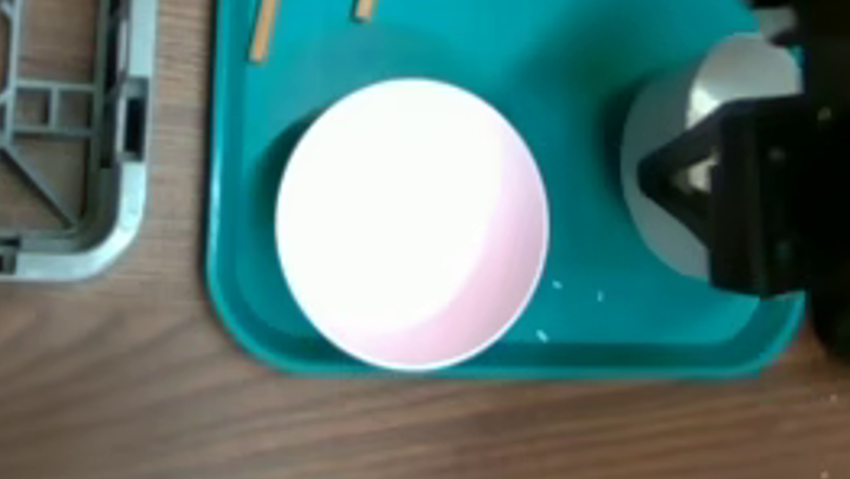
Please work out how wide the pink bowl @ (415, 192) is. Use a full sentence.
From the image, the width of the pink bowl @ (415, 192) is estimated at 11.7 cm.
